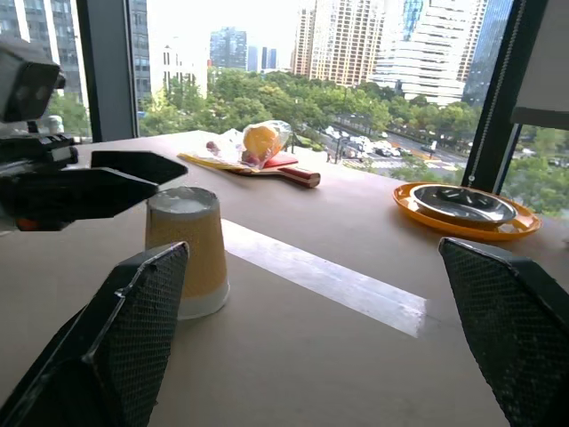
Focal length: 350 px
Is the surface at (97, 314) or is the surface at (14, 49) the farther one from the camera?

The surface at (14, 49)

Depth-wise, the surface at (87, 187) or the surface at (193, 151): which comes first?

The surface at (87, 187)

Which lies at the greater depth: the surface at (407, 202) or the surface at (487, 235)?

The surface at (407, 202)

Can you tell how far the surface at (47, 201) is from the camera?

19.7 cm

